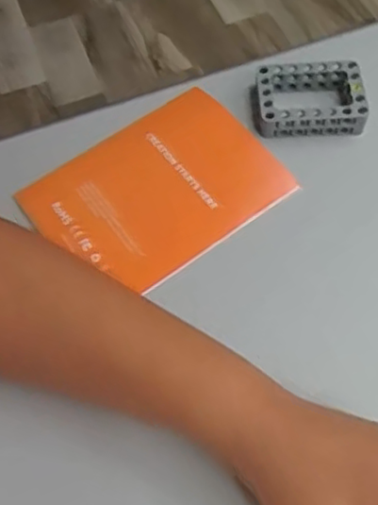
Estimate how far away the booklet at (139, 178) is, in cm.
42.3
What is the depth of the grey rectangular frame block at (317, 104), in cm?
44.9
